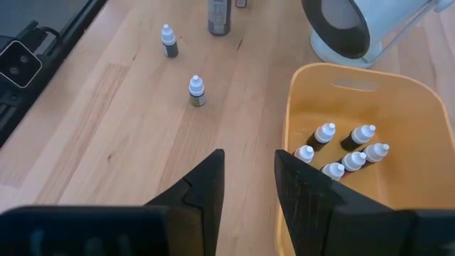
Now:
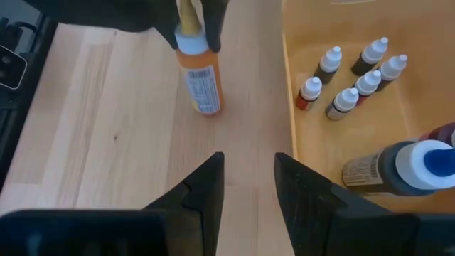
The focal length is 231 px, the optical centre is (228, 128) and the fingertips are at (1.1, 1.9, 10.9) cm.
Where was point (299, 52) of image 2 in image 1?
[300, 115]
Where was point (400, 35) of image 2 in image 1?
[387, 127]
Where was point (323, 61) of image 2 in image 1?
[317, 132]
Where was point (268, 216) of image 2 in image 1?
out of view
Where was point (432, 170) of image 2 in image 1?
out of view
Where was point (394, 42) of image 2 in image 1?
[381, 131]
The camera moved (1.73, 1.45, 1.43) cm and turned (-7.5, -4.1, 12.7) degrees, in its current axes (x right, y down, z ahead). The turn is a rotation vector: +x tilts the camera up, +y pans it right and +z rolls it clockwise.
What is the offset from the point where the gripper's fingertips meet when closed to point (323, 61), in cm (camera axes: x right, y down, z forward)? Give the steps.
In image 1: (317, 132)
Lens distortion: small
Without the rotation = (317, 132) rotated by (7.5, 4.1, -12.7) degrees = (333, 79)
Shift in y = 79 - 61 = 18 px
Pixels from centre = 79 - 128 = -49 px
Depth = (focal length * move down - pixels from centre * move ahead) / shift = (231 * 1.45 - (-49) * 1.43) / 18 = (334.95 - (-70.07)) / 18 = 405.02 / 18 = 22.5 cm
Right of the camera = (x - centre x) * depth / focal length = (323 - 228) * 22.5 / 231 = 9.3 cm
Down from the camera = (y - centre y) * depth / focal length = (61 - 128) * 22.5 / 231 = -6.5 cm
From the fingertips = (right, down, depth) - fingertips = (9.3, -6.5, 22.5) - (1.1, 1.9, 10.9) = (8.2, -8.4, 11.6) cm
Is that point where the fingertips would close? no
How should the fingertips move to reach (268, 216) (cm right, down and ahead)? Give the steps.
In image 1: out of view, so can't triangulate
Depth by eye: about 21.2 cm
Right of the camera = (x - centre x) * depth / focal length = (268 - 228) * 21.2 / 231 = 3.7 cm
Down from the camera = (y - centre y) * depth / focal length = (216 - 128) * 21.2 / 231 = 8.1 cm
From the fingertips = (right, down, depth) - fingertips = (3.7, 8.1, 21.2) - (1.1, 1.9, 10.9) = (2.6, 6.2, 10.3) cm
Is that point where the fingertips would close? no
